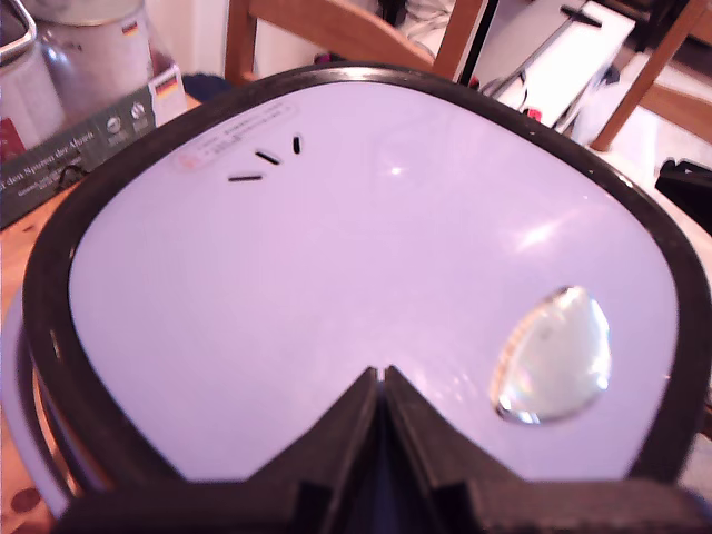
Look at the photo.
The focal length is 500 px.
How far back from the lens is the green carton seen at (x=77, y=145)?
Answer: 41.7 centimetres.
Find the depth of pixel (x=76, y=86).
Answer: Somewhere near 40.2 centimetres.
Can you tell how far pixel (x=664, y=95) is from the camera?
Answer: Maybe 92.8 centimetres.
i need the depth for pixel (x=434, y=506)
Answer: 7.2 centimetres from the camera.
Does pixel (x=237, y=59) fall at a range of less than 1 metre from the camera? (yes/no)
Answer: Yes.
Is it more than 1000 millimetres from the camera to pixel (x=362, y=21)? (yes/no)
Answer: No.
